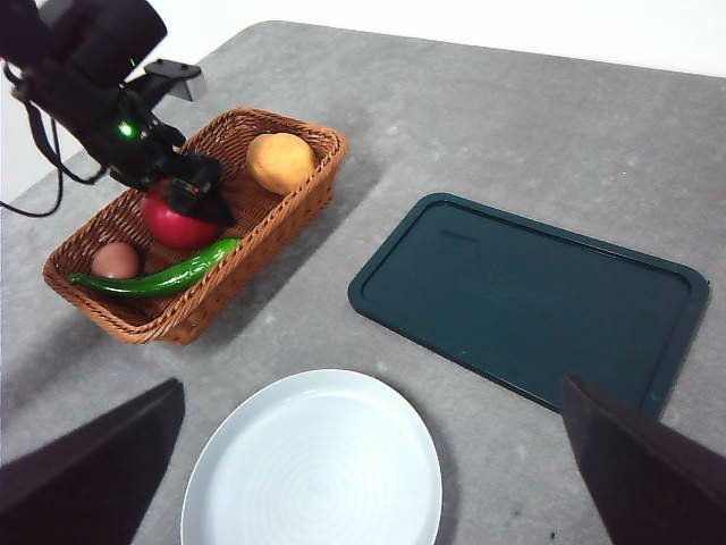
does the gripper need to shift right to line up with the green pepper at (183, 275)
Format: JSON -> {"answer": false}
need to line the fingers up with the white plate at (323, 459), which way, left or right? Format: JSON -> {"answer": "left"}
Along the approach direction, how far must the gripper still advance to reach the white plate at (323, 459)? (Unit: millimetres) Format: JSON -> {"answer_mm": 201}
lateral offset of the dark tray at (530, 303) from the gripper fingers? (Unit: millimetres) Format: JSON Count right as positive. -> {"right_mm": 132}
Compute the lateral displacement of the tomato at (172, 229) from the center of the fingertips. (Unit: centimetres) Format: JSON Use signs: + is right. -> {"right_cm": -19.7}
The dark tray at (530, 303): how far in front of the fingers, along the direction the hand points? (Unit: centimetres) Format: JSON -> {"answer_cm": 28.5}
